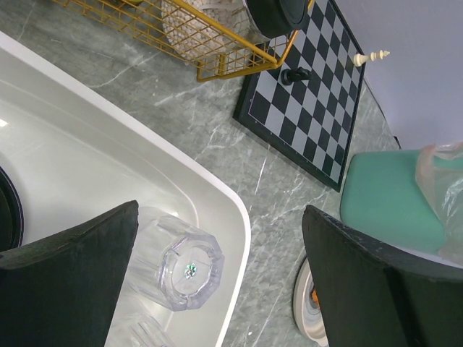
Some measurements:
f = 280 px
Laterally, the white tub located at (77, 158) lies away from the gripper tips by 13 centimetres left.
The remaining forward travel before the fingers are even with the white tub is 8 centimetres.
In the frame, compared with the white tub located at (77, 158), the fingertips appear lower.
